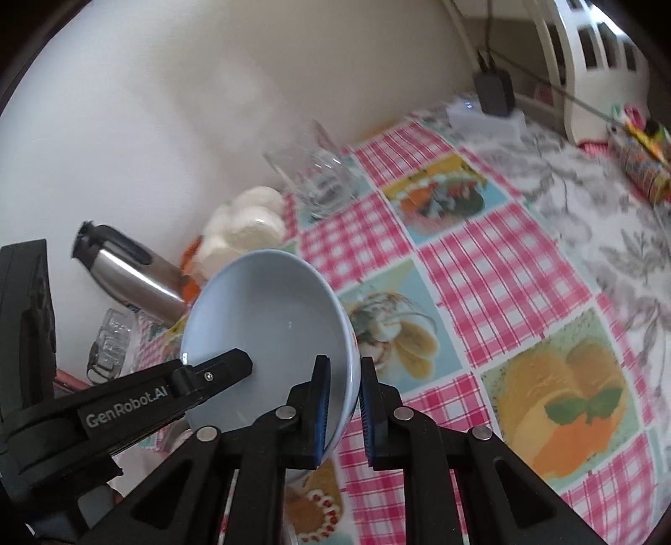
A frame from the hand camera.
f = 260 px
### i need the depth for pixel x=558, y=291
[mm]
Looks like 152 millimeters.

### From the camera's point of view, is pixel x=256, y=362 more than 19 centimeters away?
no

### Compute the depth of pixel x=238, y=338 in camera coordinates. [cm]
Looks like 15.3 centimeters.

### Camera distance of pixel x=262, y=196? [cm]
Roughly 34.2 centimeters.

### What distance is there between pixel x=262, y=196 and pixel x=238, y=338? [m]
~0.259 meters

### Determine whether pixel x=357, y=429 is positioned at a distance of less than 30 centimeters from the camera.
yes

